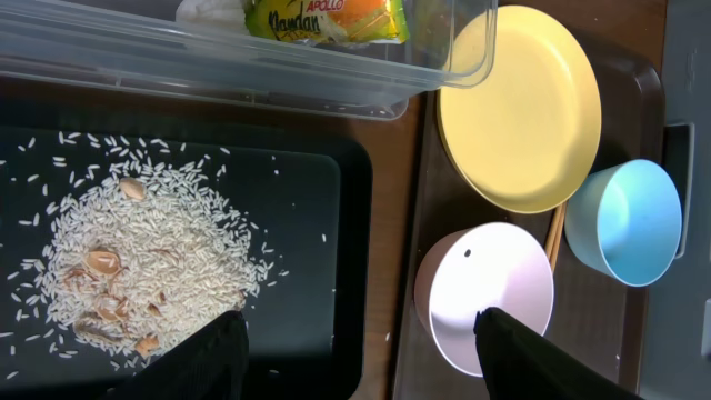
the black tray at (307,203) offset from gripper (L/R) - Left 1.5 inches
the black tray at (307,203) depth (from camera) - 10.8 inches
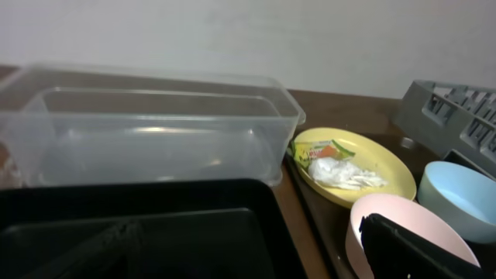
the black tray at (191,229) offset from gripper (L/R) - Left 2.4 inches
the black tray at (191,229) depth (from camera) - 10.4 inches
